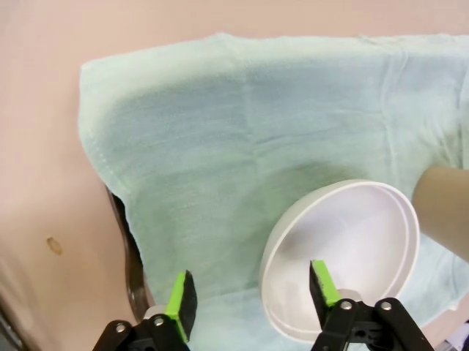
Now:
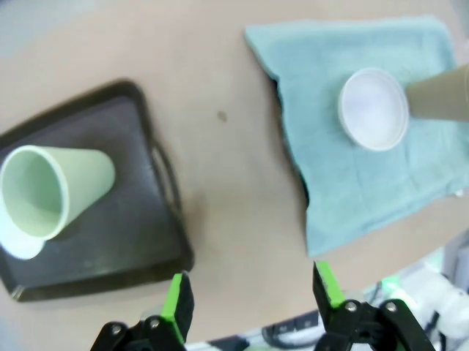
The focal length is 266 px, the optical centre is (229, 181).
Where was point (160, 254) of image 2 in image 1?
out of view
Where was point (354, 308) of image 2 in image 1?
on the gripper
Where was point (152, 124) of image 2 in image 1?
out of view
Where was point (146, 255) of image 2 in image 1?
out of view
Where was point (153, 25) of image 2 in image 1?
out of view
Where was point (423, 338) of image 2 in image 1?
on the gripper
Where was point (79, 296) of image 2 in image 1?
out of view
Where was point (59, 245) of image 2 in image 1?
out of view
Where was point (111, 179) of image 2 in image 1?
out of view
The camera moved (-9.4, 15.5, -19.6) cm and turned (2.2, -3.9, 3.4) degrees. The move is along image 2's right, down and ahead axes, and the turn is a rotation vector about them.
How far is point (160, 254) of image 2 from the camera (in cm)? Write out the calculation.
In image 1: out of view, so can't triangulate
Depth by eye ≈ 36.9 cm
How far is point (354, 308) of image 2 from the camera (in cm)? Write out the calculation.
In image 1: it moves with the camera, so can't triangulate
Depth by eye ≈ 8.5 cm
